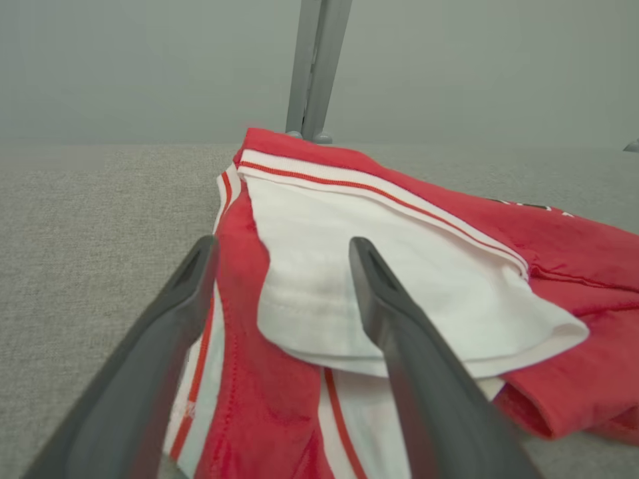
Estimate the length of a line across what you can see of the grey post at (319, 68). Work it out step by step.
Physical size ≈ 7.4 cm
Opposite edges: (293, 65), (335, 71)
Apparent size = √((335 − 293)² + (71 − 65)²) = 42 px
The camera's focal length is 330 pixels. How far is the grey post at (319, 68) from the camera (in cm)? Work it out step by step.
Distance from the camera = focal length × physical size ÷ apparent size = 330 × 7.4 ÷ 42 = 58.1 cm
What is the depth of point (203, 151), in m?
0.28
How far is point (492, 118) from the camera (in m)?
0.67
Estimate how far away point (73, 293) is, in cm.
15.6
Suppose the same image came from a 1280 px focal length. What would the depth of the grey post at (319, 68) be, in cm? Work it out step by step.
Distance from the camera = focal length × physical size ÷ apparent size = 1280 × 7.4 ÷ 42 = 225.5 cm
